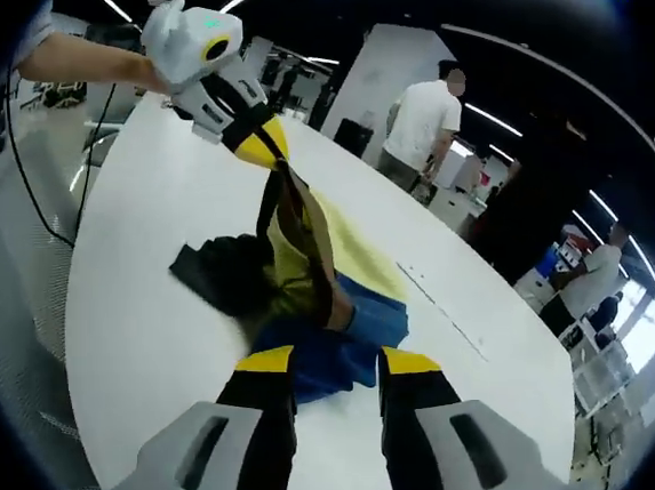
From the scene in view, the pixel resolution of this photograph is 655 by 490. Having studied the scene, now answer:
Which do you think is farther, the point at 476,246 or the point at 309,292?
the point at 476,246

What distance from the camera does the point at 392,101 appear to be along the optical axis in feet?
7.907

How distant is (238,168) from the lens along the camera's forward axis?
557 millimetres

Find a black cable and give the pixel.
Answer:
(23,176)

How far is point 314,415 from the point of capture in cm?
19.3

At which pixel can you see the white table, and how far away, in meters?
(149, 347), 0.170 meters

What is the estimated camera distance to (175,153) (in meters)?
0.487

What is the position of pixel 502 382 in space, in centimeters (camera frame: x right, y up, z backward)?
(32.7, -26.2, -31.3)

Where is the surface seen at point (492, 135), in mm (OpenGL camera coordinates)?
(3546, 2407, -3971)

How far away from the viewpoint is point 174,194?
368 millimetres

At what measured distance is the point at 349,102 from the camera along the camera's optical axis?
9.242ft

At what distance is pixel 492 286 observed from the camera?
661mm

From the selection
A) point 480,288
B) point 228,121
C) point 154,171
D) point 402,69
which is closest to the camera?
point 228,121

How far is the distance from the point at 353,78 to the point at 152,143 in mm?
3113

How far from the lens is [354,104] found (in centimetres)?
276.3

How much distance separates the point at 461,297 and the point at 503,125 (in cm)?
473.7

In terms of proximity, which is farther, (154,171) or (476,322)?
(476,322)

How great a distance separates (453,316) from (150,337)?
1.638 feet

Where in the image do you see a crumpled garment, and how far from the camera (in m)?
(343, 347), 0.201 m

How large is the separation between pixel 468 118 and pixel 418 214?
492.1 centimetres
